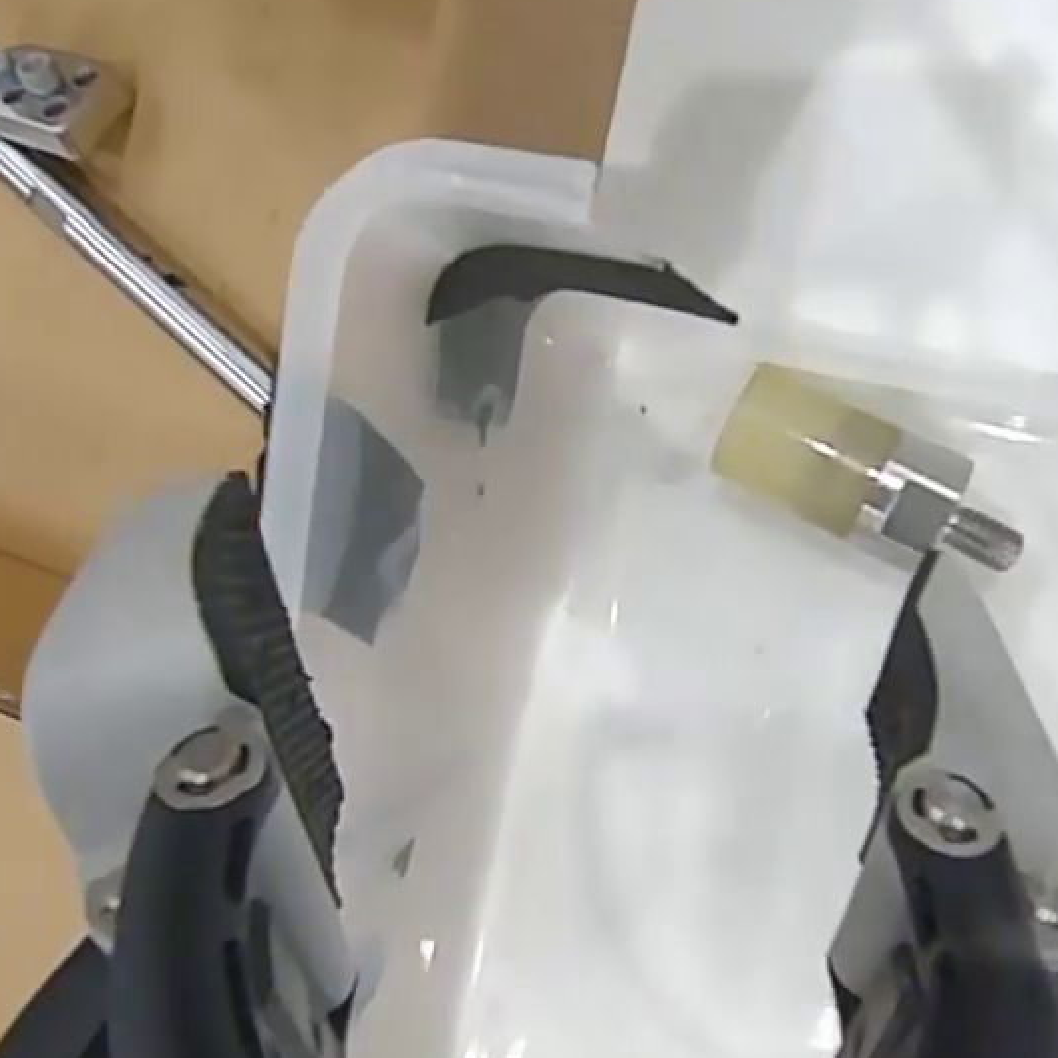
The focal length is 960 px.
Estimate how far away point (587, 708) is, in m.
0.226
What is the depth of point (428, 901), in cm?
22.0
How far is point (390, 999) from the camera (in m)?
0.219
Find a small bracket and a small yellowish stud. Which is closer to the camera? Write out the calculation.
Small bracket: at (46, 90), depth ≈ 23.8 cm
Small yellowish stud: at (856, 472), depth ≈ 18.0 cm
Compare the depths: 18.0 < 23.8
Closer: small yellowish stud
